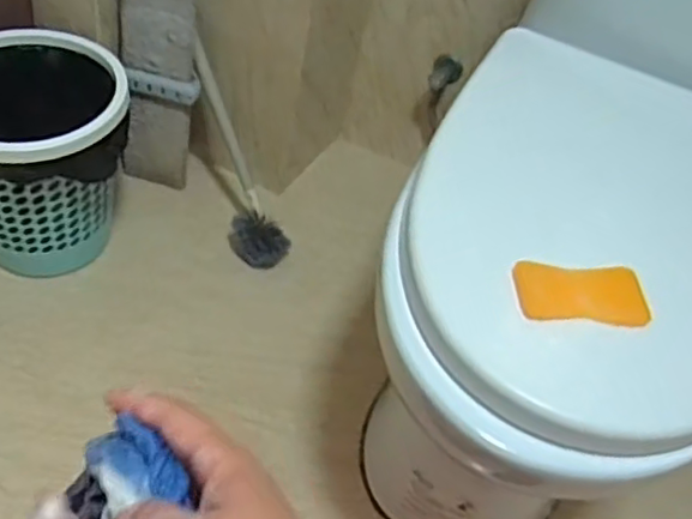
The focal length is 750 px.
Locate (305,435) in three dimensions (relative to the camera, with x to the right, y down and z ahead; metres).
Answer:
(-0.055, 0.226, 0.959)

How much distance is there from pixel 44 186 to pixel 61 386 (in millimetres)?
262

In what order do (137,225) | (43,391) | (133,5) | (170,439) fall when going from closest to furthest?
1. (170,439)
2. (43,391)
3. (133,5)
4. (137,225)

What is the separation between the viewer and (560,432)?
564 mm

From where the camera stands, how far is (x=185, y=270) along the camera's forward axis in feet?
3.701

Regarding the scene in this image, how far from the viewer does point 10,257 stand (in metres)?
1.020

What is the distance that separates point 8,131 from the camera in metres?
1.018

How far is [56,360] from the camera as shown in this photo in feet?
3.198

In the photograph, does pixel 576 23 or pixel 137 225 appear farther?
pixel 137 225

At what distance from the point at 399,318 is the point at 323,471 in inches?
14.92

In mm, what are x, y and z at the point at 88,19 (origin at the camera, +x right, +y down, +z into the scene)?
(-379, -352, 1059)

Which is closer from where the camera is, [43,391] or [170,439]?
[170,439]

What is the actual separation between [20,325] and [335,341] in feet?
1.449

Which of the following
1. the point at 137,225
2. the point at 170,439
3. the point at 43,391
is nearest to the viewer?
the point at 170,439

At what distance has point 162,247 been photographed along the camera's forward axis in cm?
114.5

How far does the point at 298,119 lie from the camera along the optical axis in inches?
46.08

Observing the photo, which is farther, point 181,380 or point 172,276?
point 172,276

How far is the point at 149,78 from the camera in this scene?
1.101m

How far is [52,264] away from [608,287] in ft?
2.513

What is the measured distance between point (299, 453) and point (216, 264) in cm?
34.3

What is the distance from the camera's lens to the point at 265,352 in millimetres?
1040

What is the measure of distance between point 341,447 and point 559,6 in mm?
613

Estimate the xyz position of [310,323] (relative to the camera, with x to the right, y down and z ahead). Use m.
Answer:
(-0.055, 0.092, 1.079)
